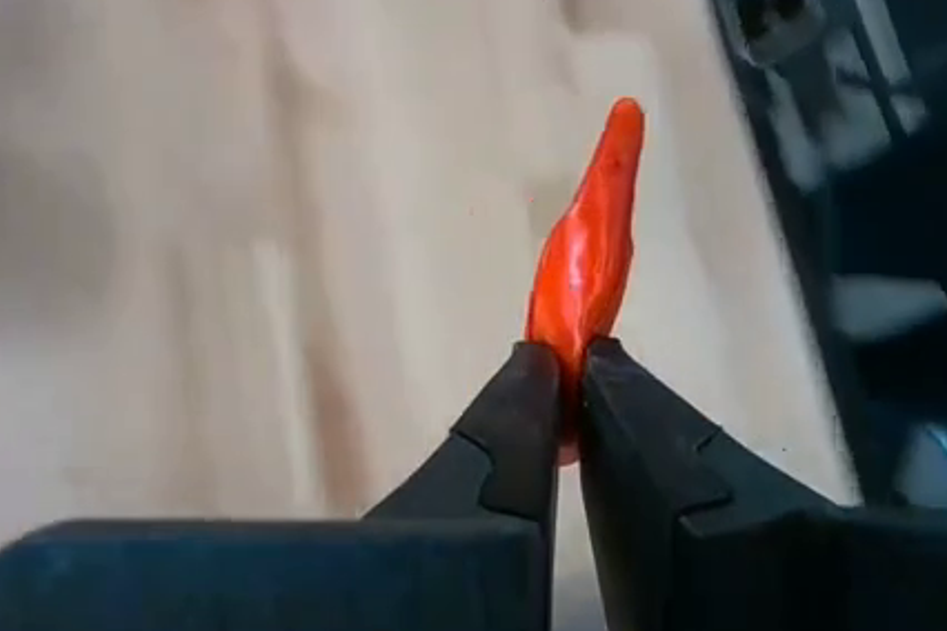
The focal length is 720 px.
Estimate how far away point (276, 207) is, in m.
0.239
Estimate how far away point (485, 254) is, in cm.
26.8
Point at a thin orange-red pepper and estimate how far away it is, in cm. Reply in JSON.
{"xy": [592, 247], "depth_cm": 10.9}
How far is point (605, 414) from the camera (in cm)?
8.0
